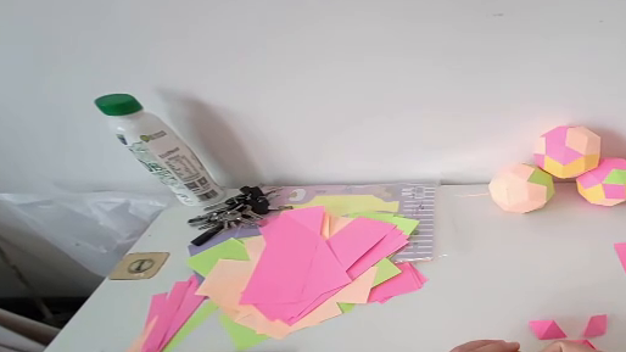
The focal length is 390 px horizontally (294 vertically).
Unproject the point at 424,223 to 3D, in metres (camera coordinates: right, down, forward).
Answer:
(0.148, 0.082, 0.567)

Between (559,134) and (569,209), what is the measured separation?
0.15 m

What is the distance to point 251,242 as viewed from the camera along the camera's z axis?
2.011 ft

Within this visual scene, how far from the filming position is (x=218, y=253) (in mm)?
614

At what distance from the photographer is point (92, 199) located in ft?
2.56

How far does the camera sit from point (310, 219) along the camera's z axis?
2.068ft

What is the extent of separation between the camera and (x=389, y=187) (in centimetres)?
66.9

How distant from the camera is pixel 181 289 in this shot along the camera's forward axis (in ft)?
1.87

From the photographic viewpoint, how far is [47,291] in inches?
43.03

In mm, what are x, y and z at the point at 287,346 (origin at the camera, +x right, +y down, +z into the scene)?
(-37, 243, 439)

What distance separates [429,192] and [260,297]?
0.31 meters

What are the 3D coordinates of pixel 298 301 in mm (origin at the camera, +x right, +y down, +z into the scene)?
(-25, 195, 490)

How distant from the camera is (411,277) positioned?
0.47 m

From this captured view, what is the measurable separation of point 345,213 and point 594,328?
41.3 centimetres

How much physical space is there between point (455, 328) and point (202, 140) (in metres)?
0.52

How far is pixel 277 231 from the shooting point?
24.47 inches

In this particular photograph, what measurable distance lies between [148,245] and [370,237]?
313 millimetres
